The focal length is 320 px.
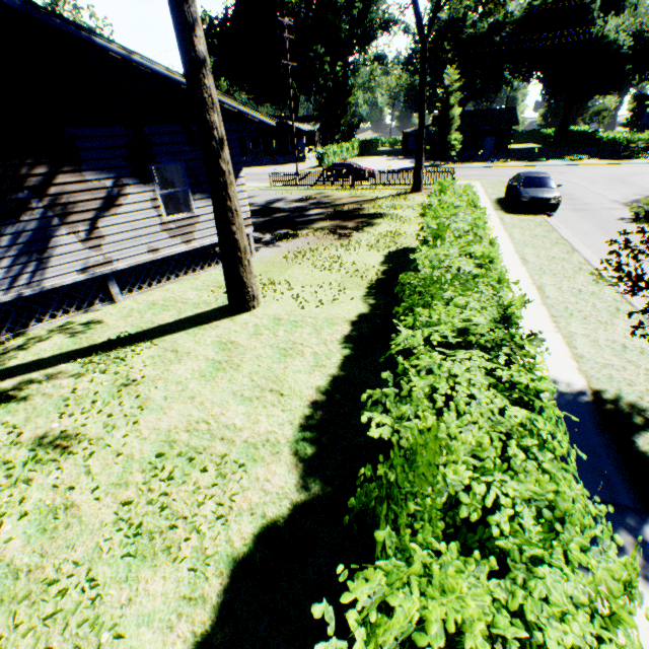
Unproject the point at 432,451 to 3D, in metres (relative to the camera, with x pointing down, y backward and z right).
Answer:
(0.74, -1.88, 0.63)

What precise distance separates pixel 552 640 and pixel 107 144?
37.1ft

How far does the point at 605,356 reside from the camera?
20.4 feet

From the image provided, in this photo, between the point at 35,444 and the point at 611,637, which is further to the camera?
the point at 35,444

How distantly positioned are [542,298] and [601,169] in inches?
1181

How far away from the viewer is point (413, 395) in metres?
2.78

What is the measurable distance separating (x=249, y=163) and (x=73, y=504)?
203 feet

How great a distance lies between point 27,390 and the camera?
6.40 meters

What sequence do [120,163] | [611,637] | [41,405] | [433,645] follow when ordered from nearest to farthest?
[433,645] → [611,637] → [41,405] → [120,163]

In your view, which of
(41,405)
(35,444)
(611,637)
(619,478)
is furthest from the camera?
(41,405)

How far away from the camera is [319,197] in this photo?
2380 cm

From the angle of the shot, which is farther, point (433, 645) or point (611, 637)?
point (611, 637)

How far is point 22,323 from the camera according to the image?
29.1ft

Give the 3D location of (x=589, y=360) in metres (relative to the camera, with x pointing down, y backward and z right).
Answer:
(0.68, -6.14, 5.02)

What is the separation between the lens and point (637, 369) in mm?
5852

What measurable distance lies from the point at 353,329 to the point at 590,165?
37328 millimetres

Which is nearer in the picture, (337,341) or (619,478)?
(619,478)

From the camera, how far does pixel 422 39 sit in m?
19.4

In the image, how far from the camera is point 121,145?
859cm

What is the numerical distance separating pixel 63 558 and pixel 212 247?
950 cm

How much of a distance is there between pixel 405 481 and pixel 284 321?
21.3ft

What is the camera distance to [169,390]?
6180 mm

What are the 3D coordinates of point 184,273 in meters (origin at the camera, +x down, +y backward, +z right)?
(-1.83, -11.62, -5.03)
